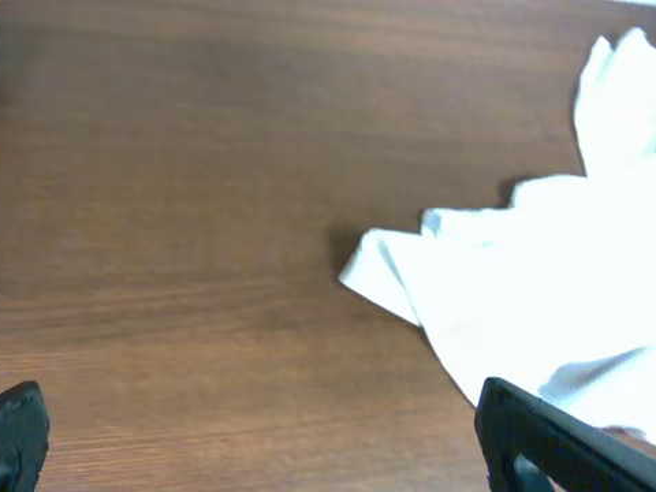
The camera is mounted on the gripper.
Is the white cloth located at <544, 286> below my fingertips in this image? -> No.
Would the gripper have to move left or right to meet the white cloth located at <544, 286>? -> Right, that's it.
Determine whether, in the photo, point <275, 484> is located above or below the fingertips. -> Point <275, 484> appears below the fingertips in the photo.
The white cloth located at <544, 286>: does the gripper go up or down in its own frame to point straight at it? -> The gripper should go down.
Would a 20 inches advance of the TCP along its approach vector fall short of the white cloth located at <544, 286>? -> no
